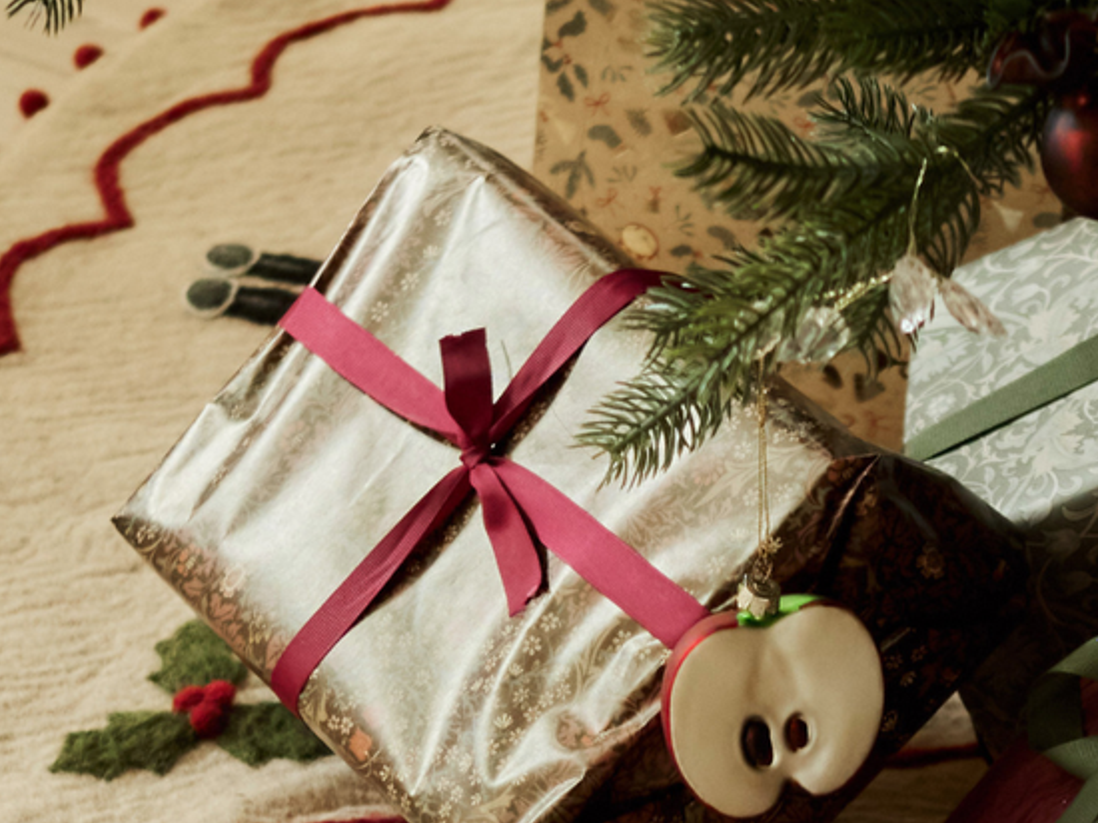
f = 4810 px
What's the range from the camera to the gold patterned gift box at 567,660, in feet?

4.9 ft

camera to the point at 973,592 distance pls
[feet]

5.0 ft

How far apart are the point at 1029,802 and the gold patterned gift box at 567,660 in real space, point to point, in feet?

0.5 ft

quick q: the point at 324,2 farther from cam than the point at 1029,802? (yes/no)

yes

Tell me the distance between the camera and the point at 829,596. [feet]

4.9 ft

